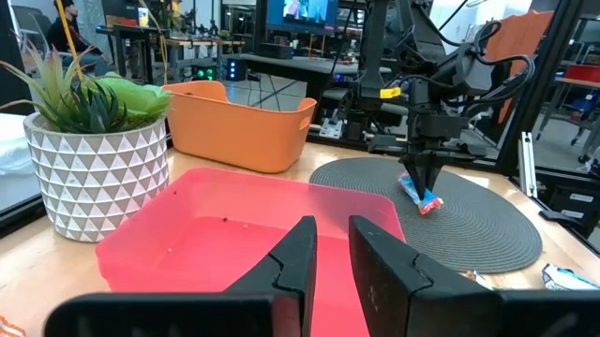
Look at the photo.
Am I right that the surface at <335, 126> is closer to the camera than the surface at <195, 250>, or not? no
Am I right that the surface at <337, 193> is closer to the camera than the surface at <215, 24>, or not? yes
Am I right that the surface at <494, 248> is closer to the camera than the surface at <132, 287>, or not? no
